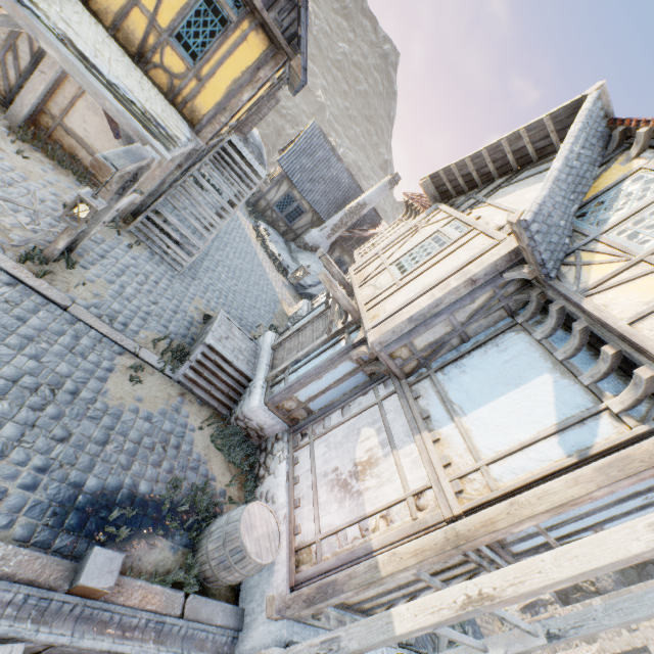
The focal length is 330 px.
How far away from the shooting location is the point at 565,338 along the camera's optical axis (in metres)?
5.11

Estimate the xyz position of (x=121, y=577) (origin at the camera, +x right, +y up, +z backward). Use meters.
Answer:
(-2.69, -3.28, -4.28)

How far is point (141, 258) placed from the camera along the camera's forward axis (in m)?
8.68

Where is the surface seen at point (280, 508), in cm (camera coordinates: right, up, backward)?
(-90, -350, -630)

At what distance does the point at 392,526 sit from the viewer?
16.1 feet

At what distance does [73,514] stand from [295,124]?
2558 inches

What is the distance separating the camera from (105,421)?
544 centimetres

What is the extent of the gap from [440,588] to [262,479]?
12.6 feet

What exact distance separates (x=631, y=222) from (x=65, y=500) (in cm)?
909

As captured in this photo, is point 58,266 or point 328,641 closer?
point 328,641

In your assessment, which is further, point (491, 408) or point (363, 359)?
point (363, 359)

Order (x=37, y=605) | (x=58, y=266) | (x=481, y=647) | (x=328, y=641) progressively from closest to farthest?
(x=37, y=605) < (x=328, y=641) < (x=481, y=647) < (x=58, y=266)

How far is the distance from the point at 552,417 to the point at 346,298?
13.7 ft

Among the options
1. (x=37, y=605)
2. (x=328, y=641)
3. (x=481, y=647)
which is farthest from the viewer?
(x=481, y=647)

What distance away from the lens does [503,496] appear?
4297mm

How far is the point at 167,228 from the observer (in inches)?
377

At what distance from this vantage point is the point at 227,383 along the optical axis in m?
7.90

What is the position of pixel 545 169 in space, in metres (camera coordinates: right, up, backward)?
(4.57, 3.30, -6.84)

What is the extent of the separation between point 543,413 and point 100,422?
682 cm

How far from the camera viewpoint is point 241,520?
16.8 feet

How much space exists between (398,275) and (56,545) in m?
7.13

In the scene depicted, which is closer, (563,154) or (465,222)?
(563,154)

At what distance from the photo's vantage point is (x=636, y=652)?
2356 centimetres
